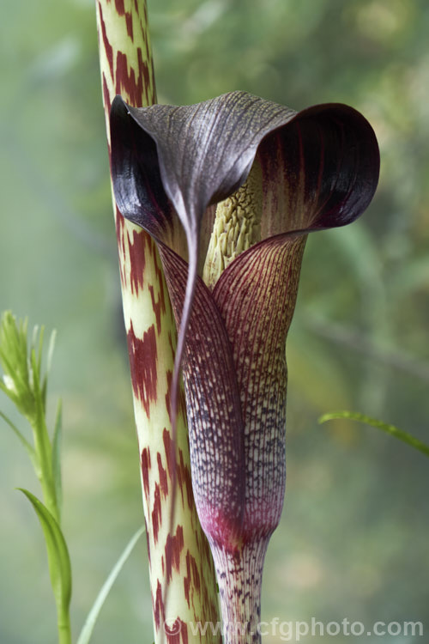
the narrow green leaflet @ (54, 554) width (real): 0.6 cm
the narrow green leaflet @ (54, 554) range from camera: 25.0 cm
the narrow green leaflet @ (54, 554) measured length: 3.7 cm
